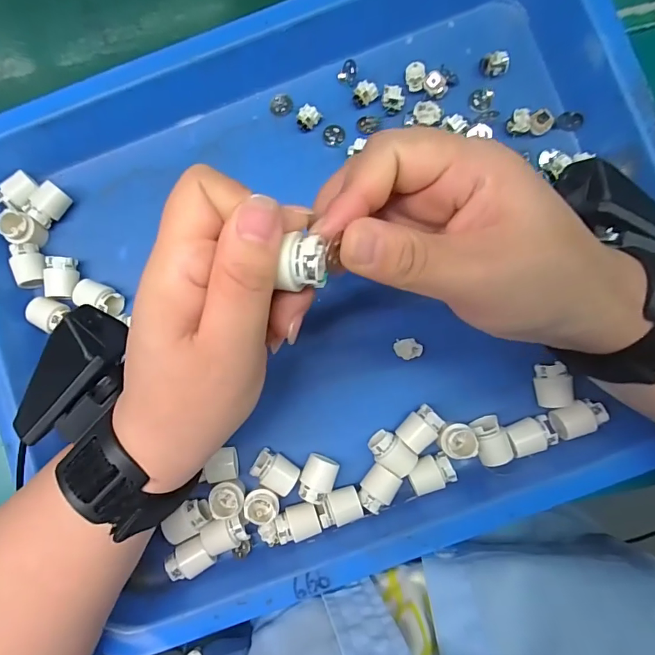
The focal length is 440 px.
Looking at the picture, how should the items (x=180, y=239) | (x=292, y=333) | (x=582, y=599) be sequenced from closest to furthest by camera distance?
(x=180, y=239) < (x=292, y=333) < (x=582, y=599)

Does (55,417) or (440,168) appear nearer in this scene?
(440,168)

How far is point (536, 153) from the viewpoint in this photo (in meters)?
0.31

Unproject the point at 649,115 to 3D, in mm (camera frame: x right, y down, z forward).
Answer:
(187, -124, 280)

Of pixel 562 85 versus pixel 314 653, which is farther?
pixel 562 85

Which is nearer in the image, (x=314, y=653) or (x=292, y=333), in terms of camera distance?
(x=292, y=333)

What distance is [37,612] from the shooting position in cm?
17.7

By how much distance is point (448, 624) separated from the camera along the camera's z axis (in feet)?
0.69

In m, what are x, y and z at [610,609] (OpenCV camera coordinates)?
(0.122, 0.123, 0.194)

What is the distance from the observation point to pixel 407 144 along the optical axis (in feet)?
0.51

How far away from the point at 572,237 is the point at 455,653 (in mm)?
188

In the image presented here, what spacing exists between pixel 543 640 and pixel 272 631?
0.13 meters

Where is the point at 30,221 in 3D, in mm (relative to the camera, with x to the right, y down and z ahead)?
(-200, -70, 282)

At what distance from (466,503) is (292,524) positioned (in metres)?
0.11

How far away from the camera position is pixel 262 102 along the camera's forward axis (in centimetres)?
31.2

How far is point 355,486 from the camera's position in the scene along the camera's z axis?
0.27m

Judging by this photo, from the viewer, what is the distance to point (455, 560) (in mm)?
245

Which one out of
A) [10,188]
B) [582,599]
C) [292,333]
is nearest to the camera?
[292,333]

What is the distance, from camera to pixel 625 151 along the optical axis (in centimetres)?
29.4

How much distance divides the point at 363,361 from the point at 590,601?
6.44 inches

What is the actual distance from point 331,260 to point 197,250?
0.05 meters

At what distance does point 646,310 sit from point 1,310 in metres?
0.34

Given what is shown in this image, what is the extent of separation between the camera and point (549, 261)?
0.16 m
